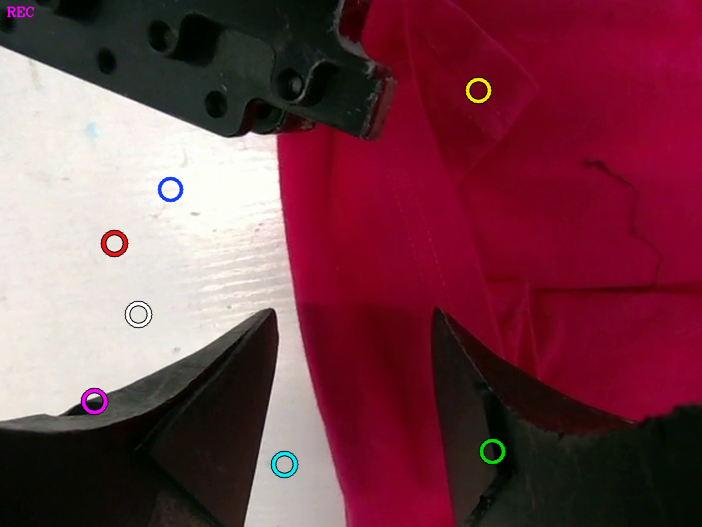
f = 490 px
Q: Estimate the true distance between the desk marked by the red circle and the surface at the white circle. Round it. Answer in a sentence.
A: In the real scene, the desk marked by the red circle and the surface at the white circle are separated by 3 cm, point to point.
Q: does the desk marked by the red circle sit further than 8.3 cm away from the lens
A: yes
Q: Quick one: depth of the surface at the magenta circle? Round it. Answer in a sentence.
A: Looking through the camera, the surface at the magenta circle is about 8 cm away.
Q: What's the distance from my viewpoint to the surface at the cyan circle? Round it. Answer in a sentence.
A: Relative to the camera, the surface at the cyan circle sits at a depth of 20 cm.
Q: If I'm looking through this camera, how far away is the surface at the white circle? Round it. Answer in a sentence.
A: The distance between the lens and the surface at the white circle is 20 cm.
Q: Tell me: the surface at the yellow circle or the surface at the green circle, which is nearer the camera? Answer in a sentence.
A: Measured from the camera, the closer of the surface at the yellow circle and the surface at the green circle is the surface at the green circle.
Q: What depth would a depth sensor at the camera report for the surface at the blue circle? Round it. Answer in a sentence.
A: The distance from the camera to the surface at the blue circle comes out to 19 cm.
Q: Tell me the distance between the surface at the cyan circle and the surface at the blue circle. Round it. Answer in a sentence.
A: The segment joining the surface at the cyan circle and the surface at the blue circle has a length of 12 cm.
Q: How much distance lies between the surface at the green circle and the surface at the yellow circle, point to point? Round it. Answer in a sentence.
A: From the surface at the green circle to the surface at the yellow circle it is 13 cm.
